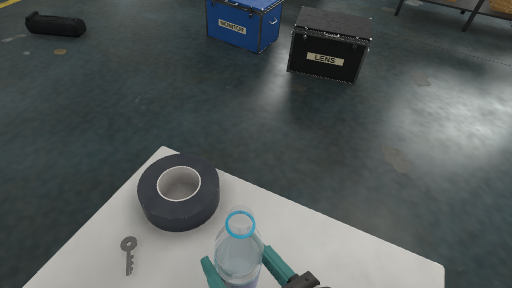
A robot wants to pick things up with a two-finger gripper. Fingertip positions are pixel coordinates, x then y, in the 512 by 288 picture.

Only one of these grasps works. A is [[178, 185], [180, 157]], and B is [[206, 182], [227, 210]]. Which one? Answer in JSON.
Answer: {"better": "A", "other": "finger_hits_object"}

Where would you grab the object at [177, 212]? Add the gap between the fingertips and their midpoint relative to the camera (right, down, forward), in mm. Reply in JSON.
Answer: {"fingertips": [[134, 203], [167, 195]], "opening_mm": 60, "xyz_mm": [-197, 105, 556]}

